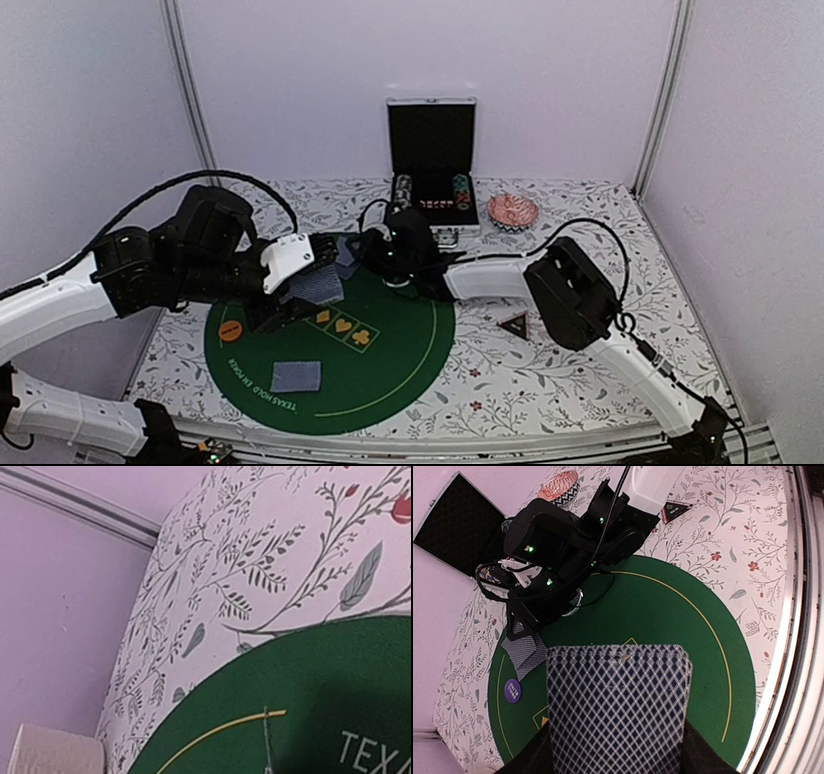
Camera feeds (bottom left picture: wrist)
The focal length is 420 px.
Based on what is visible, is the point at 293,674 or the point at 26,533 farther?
the point at 26,533

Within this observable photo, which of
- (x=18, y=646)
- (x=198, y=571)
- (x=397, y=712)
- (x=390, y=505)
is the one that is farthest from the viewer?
(x=18, y=646)

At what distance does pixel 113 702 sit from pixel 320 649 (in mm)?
312

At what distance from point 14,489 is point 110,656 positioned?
26.4 centimetres

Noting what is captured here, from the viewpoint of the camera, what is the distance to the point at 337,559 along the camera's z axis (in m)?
0.175

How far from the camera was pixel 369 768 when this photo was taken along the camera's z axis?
11.4 centimetres

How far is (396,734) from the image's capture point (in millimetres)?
111

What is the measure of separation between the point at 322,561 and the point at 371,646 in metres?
0.061

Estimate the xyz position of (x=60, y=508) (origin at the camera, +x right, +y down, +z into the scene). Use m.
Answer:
(-0.197, -0.154, 0.533)

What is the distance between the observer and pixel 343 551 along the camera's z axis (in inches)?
6.82

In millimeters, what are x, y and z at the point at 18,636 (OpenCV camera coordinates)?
(-236, 17, 493)

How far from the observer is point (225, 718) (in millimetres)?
203

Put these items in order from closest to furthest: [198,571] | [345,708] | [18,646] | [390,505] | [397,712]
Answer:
[397,712], [345,708], [390,505], [198,571], [18,646]

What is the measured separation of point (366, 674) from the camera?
0.434 feet

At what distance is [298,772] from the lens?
0.463 ft

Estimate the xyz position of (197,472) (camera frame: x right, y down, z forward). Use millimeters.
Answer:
(-10, -163, 444)

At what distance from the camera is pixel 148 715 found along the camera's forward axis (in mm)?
314

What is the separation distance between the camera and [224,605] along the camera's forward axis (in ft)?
0.860

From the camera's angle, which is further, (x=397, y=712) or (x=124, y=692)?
(x=124, y=692)

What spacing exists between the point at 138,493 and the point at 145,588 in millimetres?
130

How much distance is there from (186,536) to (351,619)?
0.920 feet

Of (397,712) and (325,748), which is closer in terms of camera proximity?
(397,712)

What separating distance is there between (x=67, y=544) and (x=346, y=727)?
0.492 meters
